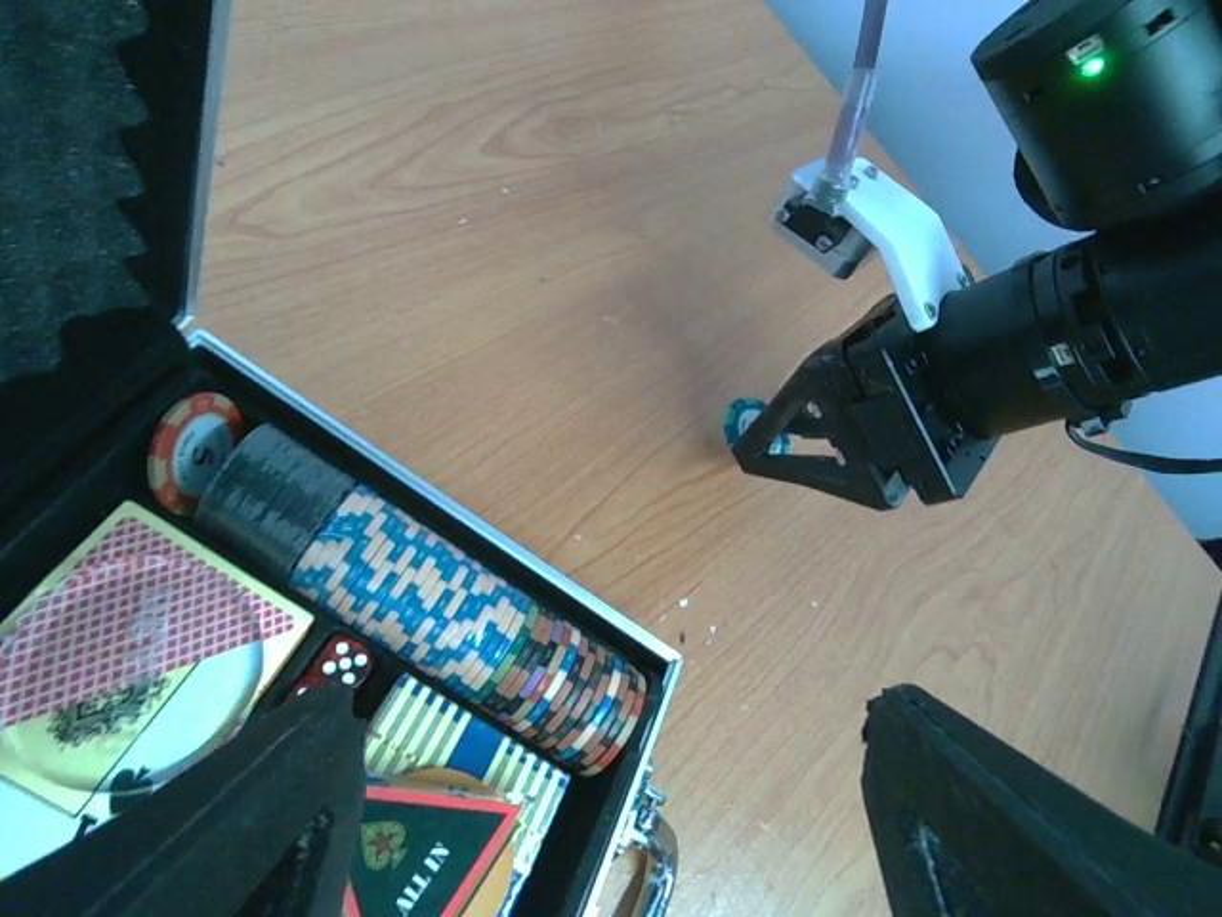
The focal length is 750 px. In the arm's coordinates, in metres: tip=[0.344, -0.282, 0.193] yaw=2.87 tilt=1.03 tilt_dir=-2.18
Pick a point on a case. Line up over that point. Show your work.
Case: at (90, 371)
Going straight down, the gripper lands at: (375, 808)
Error right in the picture ≈ -0.098 m
Error up in the picture ≈ 0.111 m
Picture right, in the arm's axes = (cos(yaw), sin(yaw)) = (cos(2.87), sin(2.87)) = (-0.963, 0.268)
Picture up, in the arm's axes = (-sin(yaw), cos(yaw)) = (-0.268, -0.963)
Move = error right × picture right + error up × picture up = -0.098 × (-0.963, 0.268) + 0.111 × (-0.268, -0.963) = (0.065, -0.133) m
Goal = tip + move = (0.344, -0.282) + (0.065, -0.133) = (0.409, -0.415) m
Distance to move = √(0.065² + (-0.133)²) = 0.148 m
Lined up to begin with (within 0.02 m)? 0.148 ≥ 0.02, so no
